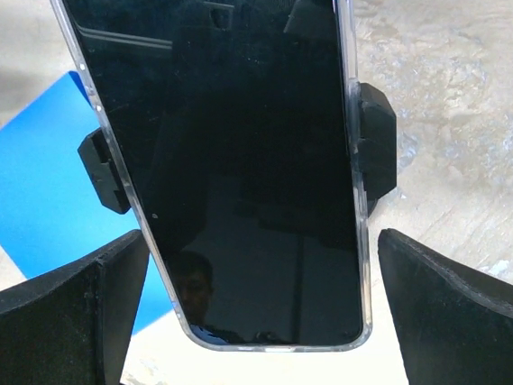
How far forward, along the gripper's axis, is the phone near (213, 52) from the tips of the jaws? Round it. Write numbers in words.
One centimetre

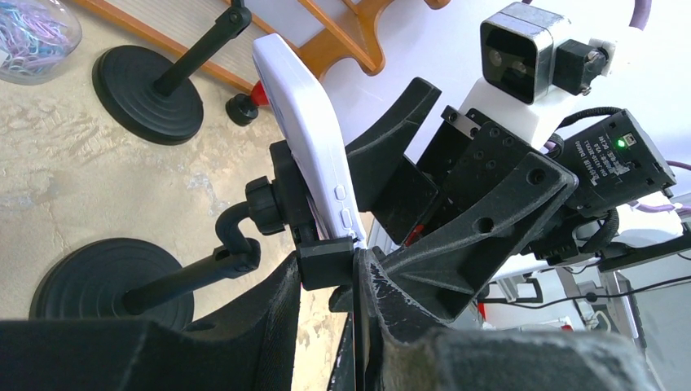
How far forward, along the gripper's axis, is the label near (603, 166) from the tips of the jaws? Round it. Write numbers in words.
Eight centimetres

